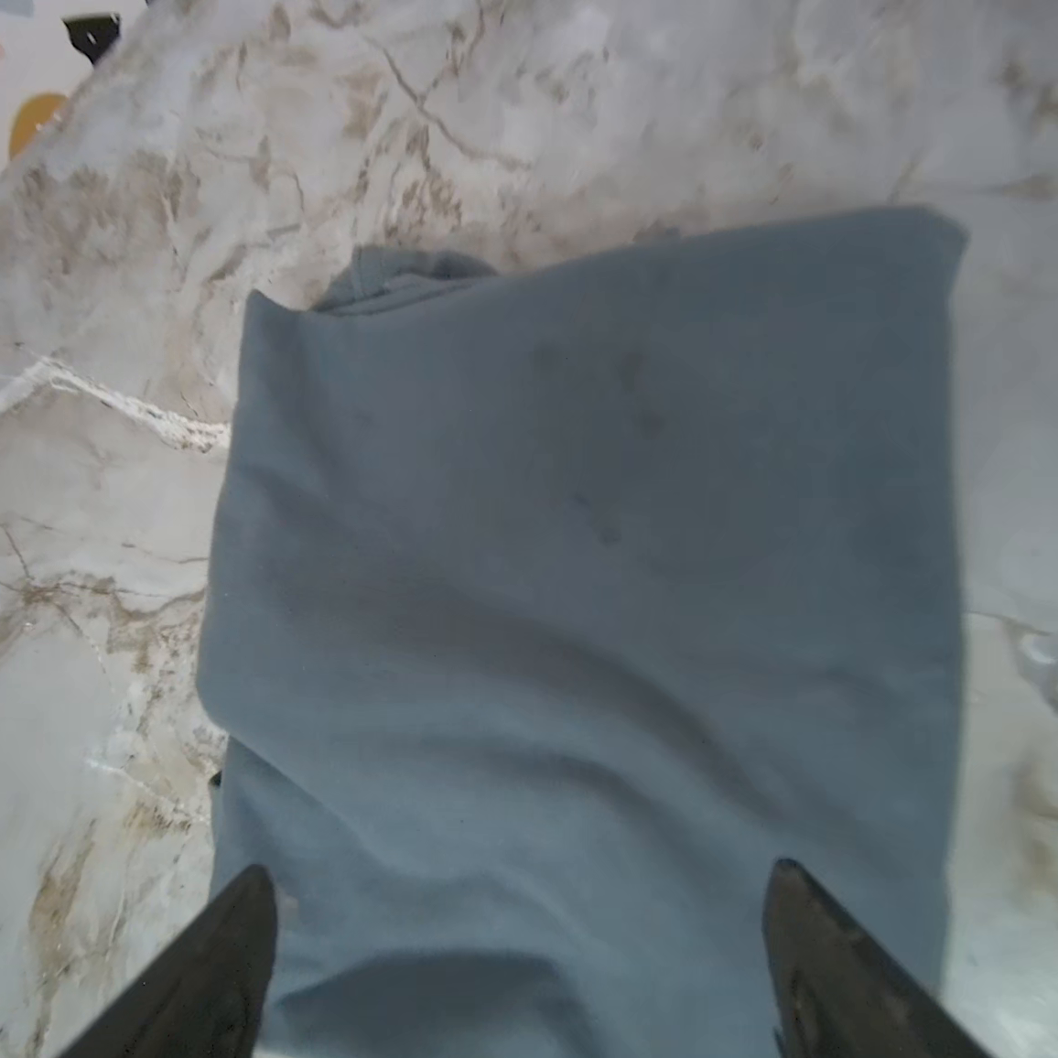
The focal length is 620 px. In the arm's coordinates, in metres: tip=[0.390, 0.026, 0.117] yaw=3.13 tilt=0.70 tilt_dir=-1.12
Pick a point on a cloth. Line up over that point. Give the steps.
Cloth: pixel (683, 501)
Going straight down, the gripper lands at: (632, 766)
Error right in the image ≈ 0.020 m
Error up in the image ≈ 0.072 m
Image right, in the arm's axes = (cos(yaw), sin(yaw)) = (cos(3.13), sin(3.13)) = (-1.000, 0.012)
Image up, in the arm's axes = (-sin(yaw), cos(yaw)) = (-0.012, -1.000)
Move = error right × image right + error up × image up = 0.020 × (-1.000, 0.012) + 0.072 × (-0.012, -1.000) = (-0.021, -0.072) m
Target = tip + move = (0.390, 0.026) + (-0.021, -0.072) = (0.369, -0.046) m
Distance to move = √((-0.021)² + (-0.072)²) = 0.075 m
Lined up already (within 0.02 m)? 0.075 ≥ 0.02, so no
